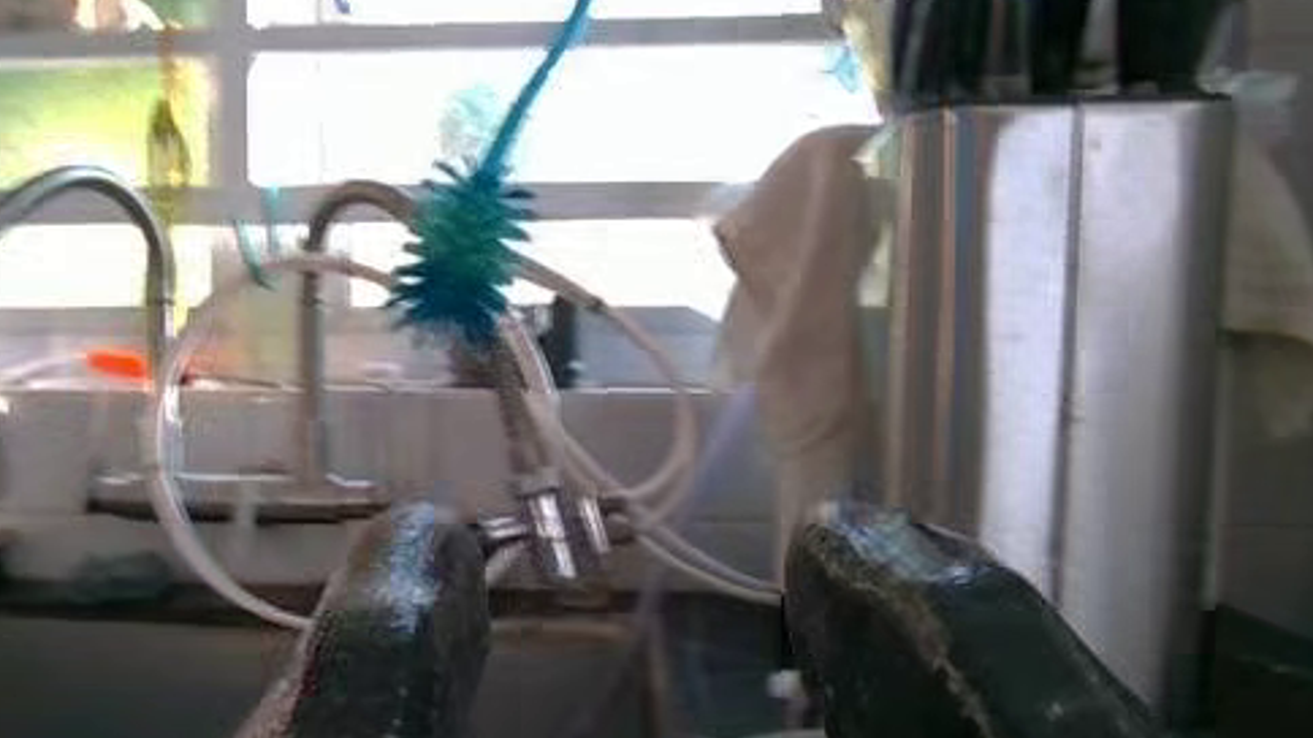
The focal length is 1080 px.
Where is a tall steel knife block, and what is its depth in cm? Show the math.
Position in the image: (1048, 370)
Opposite edges: (879, 390), (1215, 410)
Apparent span = sqrt((1215 - 879)^2 + (410 - 390)^2) = 337 px
True span ≈ 10.9 cm
Distance from the camera = focal length * true span / apparent span = 1080 * 10.9 / 337 = 34.9 cm
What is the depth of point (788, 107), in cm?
66.6
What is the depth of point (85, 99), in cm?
70.6
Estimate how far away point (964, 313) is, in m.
0.365
